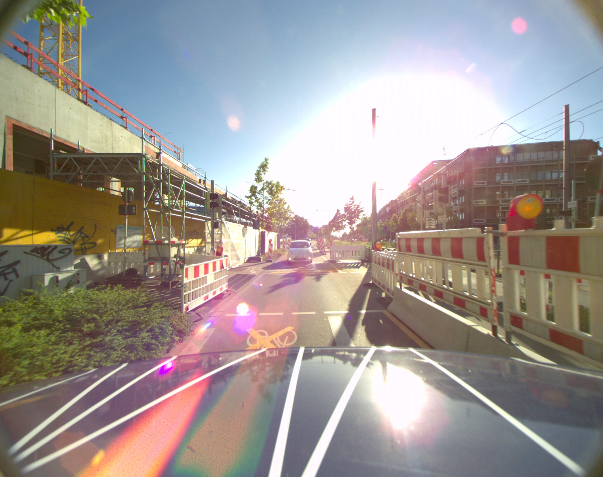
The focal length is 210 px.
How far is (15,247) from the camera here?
4.91m

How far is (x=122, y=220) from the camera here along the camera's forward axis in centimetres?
773

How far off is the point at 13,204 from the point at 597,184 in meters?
11.9

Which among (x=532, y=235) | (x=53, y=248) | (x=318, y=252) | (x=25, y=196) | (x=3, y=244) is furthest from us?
(x=532, y=235)

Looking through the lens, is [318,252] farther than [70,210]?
Yes

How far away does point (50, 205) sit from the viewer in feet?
18.2

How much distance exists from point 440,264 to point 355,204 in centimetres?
2101

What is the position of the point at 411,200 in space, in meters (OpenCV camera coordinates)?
(39.58, -14.57, 77.18)

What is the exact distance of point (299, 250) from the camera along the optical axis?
13672 mm

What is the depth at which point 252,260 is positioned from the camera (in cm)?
1429

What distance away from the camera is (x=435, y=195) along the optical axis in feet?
22.9

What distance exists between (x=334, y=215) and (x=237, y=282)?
1064 inches

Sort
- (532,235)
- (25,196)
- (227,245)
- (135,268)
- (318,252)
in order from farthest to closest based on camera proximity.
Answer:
(532,235) > (318,252) > (227,245) > (135,268) > (25,196)

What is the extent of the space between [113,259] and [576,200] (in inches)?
839

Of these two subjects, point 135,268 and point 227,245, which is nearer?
point 135,268

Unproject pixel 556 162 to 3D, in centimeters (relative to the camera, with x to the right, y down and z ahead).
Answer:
(5132, -1571, 4279)

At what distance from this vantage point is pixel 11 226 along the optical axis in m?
4.83

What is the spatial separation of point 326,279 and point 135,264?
6674 mm

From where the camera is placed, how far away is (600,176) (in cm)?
370

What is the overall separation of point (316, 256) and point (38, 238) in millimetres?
15913

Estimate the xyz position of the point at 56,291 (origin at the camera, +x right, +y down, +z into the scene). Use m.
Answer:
(-4.13, 0.86, 3.56)

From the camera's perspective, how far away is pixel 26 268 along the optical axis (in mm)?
3343

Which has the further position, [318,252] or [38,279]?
[318,252]
